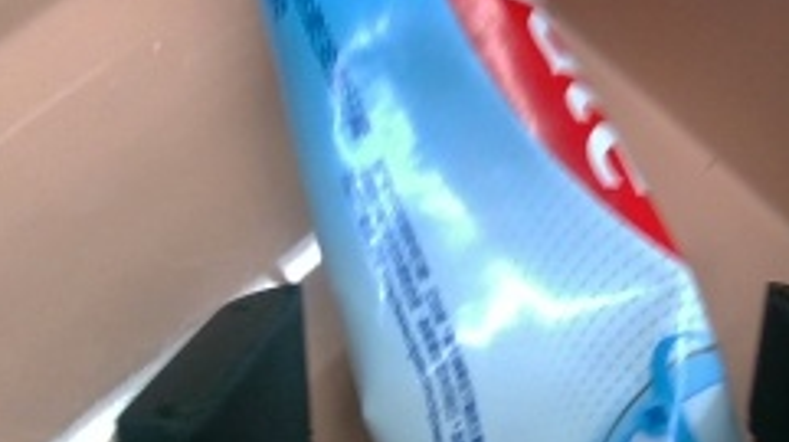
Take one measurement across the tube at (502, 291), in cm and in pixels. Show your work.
Actual span: about 4.7 cm
Opposite edges: (349, 338), (669, 241)
Span in pixels = sqrt((669 - 349)^2 + (338 - 241)^2) = 334 px
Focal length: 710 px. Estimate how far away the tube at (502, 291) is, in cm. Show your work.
Distance = focal length * actual span / span in pixels = 710 * 4.7 / 334 = 10.0 cm
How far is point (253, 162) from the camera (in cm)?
13.0
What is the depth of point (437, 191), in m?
0.099
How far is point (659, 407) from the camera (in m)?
0.086
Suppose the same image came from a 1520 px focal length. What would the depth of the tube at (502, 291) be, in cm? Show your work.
Distance = focal length * actual span / span in pixels = 1520 * 4.7 / 334 = 21.4 cm
